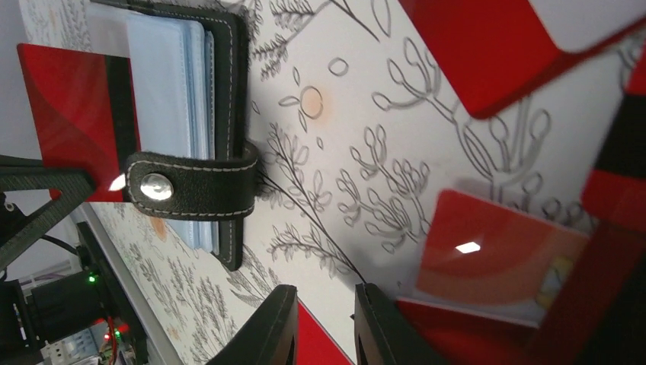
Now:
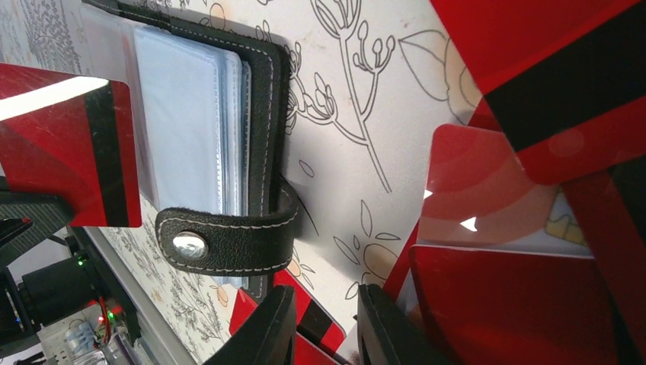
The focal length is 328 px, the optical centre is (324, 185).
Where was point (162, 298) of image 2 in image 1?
[180, 337]
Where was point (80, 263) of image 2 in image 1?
[91, 279]
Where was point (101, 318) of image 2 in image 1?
[107, 337]
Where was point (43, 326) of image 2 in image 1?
[47, 343]
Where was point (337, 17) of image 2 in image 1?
[495, 157]
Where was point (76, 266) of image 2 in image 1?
[87, 282]
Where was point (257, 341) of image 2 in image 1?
on the gripper
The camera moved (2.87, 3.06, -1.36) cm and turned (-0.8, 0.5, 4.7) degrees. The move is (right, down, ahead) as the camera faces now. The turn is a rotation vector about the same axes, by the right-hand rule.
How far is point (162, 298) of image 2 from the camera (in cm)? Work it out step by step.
In image 1: (180, 337)
Lens distortion: small
Without the rotation = (180, 337) rotated by (0.8, -0.5, -4.7) degrees = (190, 343)
Parallax in y = 343 - 298 = 45 px
Pixels from centre = 343 - 185 = 158 px
Depth = (focal length × move down - pixels from centre × move ahead) / parallax = (328 × 3.06 - 158 × (-1.36)) / 45 = (1003.68 - (-214.88)) / 45 = 1218.56 / 45 = 27.1 cm
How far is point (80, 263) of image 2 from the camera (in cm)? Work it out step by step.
In image 1: (91, 279)
Lens distortion: small
Without the rotation = (91, 279) rotated by (0.8, -0.5, -4.7) degrees = (96, 294)
Parallax in y = 294 - 263 = 31 px
Pixels from centre = 294 - 185 = 109 px
Depth = (focal length × move down - pixels from centre × move ahead) / parallax = (328 × 3.06 - 109 × (-1.36)) / 31 = (1003.68 - (-148.24)) / 31 = 1151.92 / 31 = 37.2 cm
